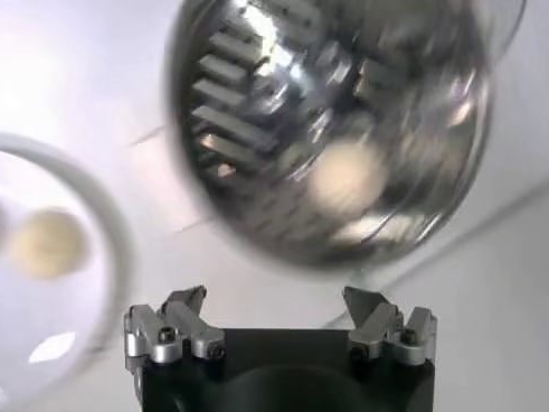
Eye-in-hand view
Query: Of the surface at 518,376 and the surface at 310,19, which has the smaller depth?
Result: surface at 310,19
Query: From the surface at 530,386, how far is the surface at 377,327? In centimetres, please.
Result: 72.3
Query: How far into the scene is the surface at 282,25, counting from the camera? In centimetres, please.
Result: 36.0
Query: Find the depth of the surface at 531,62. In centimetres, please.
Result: 63.2
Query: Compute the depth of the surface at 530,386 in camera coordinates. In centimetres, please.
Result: 68.5
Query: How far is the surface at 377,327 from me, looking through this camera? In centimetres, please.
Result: 16.3
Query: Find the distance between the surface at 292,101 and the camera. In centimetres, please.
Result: 36.7
